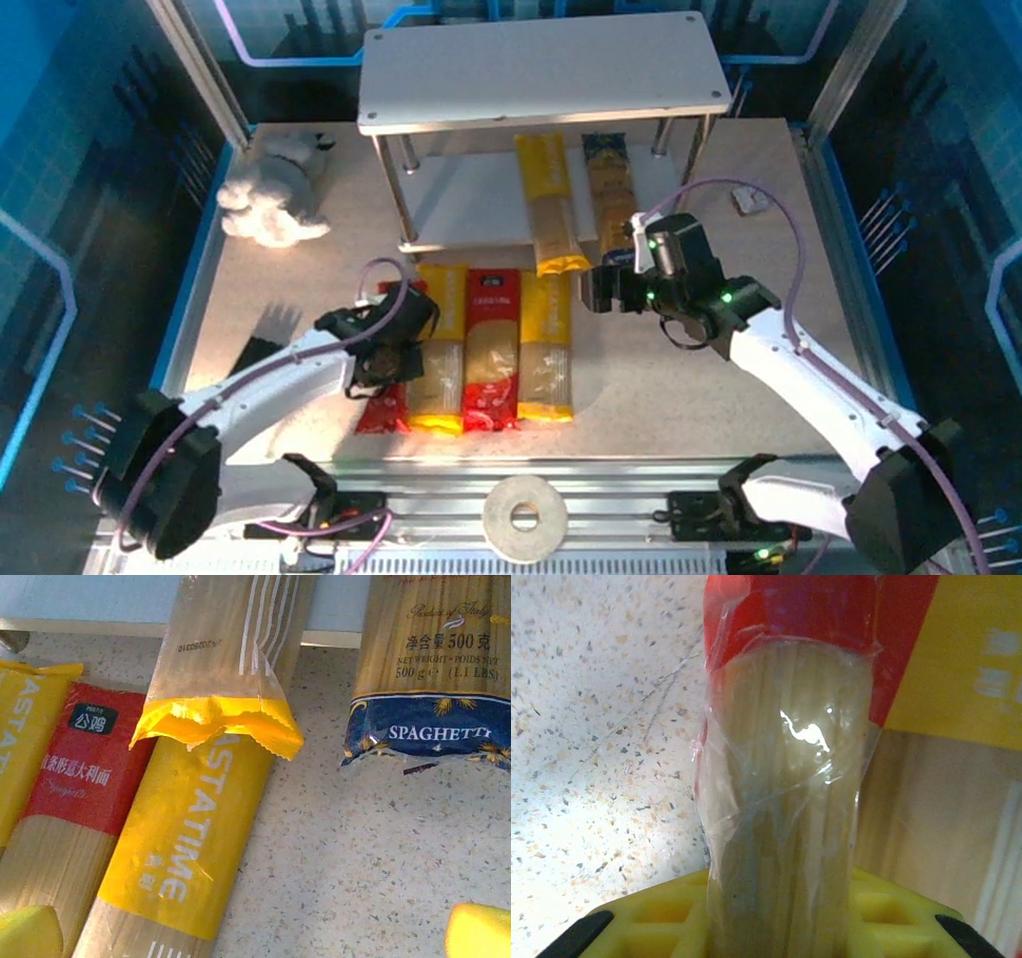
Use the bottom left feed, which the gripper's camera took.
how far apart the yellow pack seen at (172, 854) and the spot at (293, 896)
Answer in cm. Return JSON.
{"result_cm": 7.9}
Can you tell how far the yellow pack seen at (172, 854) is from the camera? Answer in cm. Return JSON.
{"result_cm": 25.1}
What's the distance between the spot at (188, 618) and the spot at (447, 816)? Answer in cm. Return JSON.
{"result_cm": 18.6}
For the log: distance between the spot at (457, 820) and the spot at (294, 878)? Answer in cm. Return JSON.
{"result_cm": 10.3}
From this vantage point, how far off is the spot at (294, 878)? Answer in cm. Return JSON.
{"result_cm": 25.5}
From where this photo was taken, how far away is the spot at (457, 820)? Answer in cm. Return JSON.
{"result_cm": 24.3}
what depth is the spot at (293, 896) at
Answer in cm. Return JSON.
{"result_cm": 25.2}
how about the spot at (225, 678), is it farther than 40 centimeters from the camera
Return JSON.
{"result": false}
